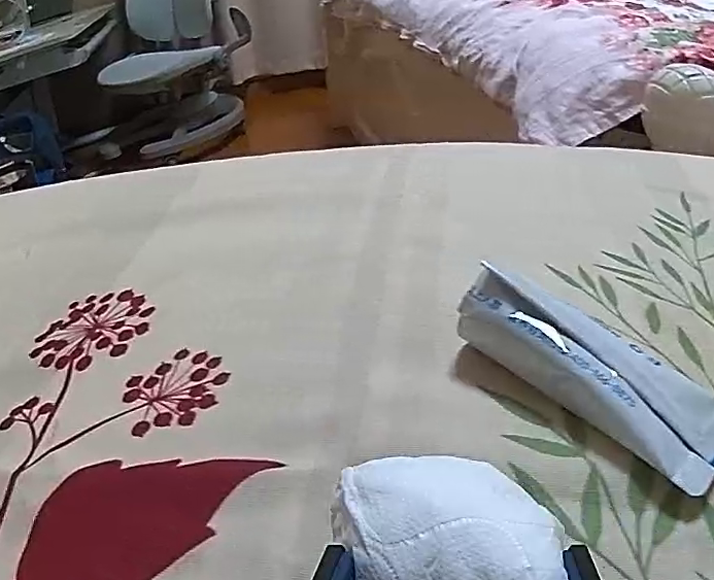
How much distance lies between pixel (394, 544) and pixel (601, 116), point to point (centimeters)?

Approximately 56.6 cm.

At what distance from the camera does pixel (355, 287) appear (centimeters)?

24.9 cm or so.

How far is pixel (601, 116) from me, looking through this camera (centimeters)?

I'd estimate 57.7 cm.

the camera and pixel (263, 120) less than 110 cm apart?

No

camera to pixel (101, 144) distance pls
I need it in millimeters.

Depth: 2325 mm.

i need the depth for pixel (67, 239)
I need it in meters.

I'd estimate 0.329 m.

